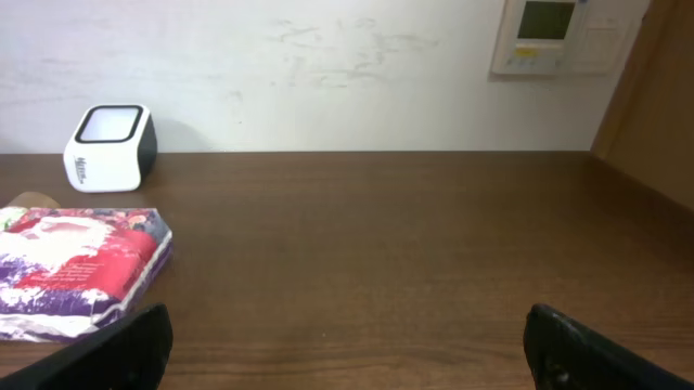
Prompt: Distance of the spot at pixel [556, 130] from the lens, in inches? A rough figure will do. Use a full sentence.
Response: In camera coordinates, the spot at pixel [556, 130] has a depth of 26 in.

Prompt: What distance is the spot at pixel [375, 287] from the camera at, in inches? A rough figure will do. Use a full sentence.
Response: Looking through the camera, the spot at pixel [375, 287] is about 13 in away.

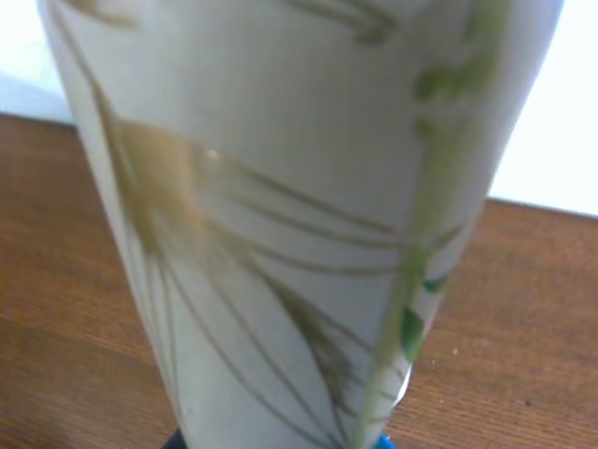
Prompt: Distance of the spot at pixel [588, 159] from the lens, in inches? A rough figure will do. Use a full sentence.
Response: In camera coordinates, the spot at pixel [588, 159] has a depth of 8 in.

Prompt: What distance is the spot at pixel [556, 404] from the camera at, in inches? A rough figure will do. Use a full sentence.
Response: Looking through the camera, the spot at pixel [556, 404] is about 8 in away.

